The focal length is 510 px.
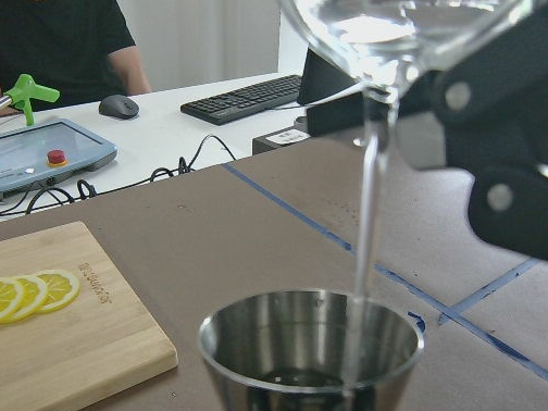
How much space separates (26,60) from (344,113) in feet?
4.846

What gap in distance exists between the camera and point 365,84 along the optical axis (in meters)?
0.127

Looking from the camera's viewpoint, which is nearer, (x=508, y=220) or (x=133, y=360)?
(x=508, y=220)

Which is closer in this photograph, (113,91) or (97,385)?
(97,385)

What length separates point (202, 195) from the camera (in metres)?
0.659

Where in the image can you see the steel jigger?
[311, 389]

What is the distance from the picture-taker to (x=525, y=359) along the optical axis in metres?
0.423

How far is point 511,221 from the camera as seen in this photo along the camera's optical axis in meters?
0.106

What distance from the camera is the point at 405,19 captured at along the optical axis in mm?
112

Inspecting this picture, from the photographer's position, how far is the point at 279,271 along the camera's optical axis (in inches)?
20.43

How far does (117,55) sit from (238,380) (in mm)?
1543

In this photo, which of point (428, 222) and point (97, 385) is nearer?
point (97, 385)

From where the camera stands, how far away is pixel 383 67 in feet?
0.389

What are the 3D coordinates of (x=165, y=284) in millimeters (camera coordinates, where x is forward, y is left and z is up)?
(490, 106, -77)

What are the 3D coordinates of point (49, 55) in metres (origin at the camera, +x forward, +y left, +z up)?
(1.421, 0.628, 0.418)

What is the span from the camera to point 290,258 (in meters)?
0.540

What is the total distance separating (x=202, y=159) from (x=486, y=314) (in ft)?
2.187

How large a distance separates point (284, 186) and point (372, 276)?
8.99 inches
